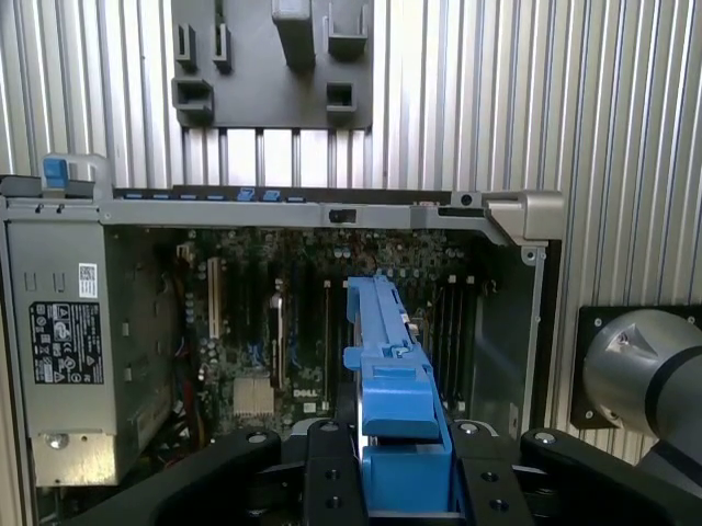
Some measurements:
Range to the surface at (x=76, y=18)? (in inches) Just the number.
18

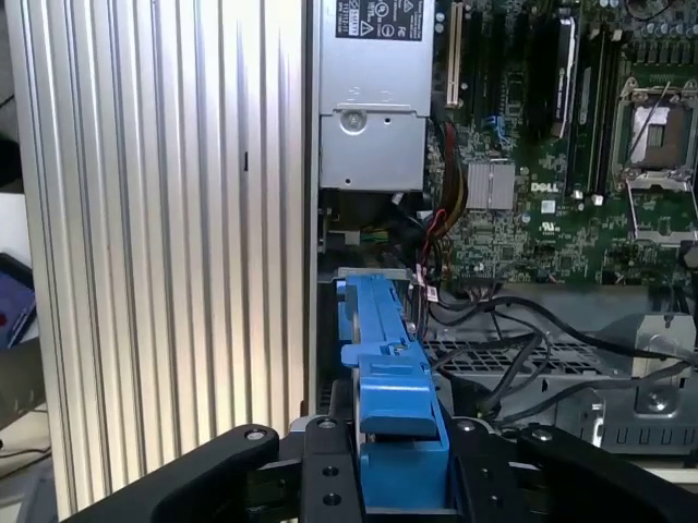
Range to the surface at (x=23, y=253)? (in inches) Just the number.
22

